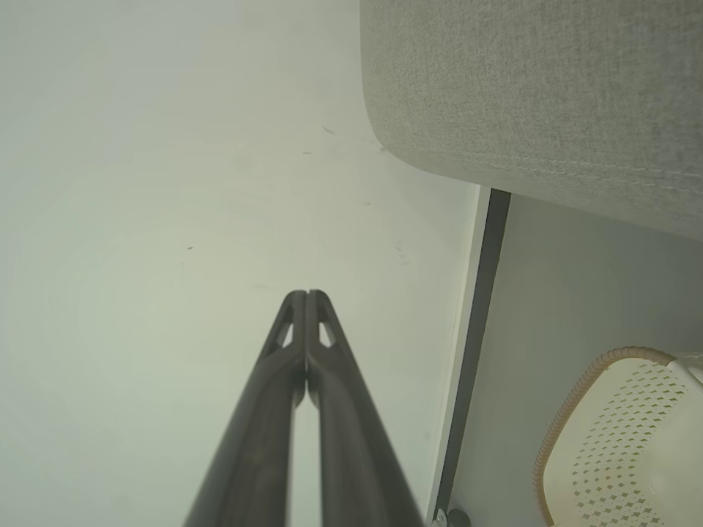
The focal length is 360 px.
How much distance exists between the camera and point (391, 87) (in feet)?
1.135

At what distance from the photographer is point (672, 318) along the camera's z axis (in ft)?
1.463

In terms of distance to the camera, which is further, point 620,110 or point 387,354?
point 387,354

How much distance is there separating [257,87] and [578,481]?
714mm

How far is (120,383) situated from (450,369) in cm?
71.3

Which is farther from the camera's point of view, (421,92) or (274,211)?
(274,211)

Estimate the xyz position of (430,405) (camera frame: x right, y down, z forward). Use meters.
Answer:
(0.189, 0.339, 0.846)

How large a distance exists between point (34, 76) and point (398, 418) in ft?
3.062

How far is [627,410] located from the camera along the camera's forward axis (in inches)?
16.08

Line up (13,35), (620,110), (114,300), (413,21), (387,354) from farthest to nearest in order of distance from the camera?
(387,354) → (114,300) → (13,35) → (413,21) → (620,110)

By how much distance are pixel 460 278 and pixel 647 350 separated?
39.7 cm

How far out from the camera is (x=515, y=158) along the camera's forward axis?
0.224 m

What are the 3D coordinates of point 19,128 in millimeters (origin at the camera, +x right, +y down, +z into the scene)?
(-501, -207, 498)

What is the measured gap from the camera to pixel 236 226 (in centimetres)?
61.8

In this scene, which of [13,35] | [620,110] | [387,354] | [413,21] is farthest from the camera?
[387,354]

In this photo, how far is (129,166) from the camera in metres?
0.551

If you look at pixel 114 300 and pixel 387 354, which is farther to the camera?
pixel 387 354

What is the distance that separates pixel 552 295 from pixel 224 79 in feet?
2.077

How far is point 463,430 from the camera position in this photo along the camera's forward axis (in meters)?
0.885

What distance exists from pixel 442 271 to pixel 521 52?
0.563 metres

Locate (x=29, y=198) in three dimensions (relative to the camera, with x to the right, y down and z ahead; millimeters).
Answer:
(-520, -107, 532)

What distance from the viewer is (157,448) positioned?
0.746m

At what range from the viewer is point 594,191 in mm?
191
